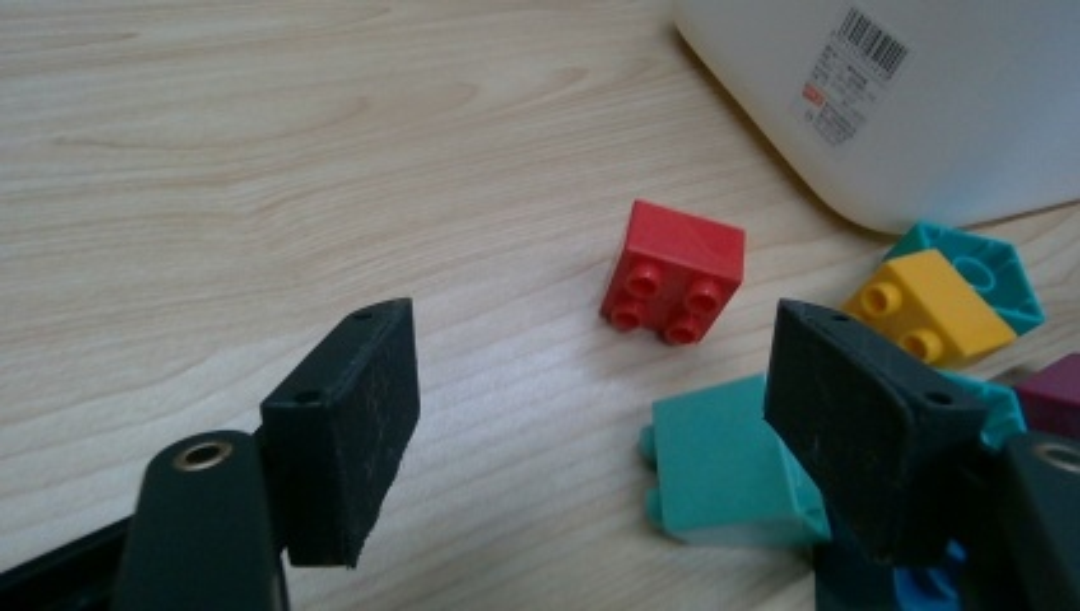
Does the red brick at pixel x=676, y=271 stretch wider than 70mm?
no
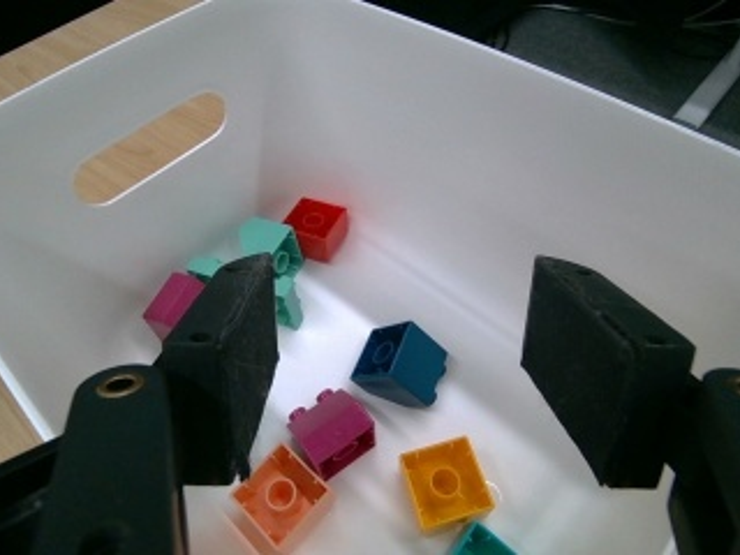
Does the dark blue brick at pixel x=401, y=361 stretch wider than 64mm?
no
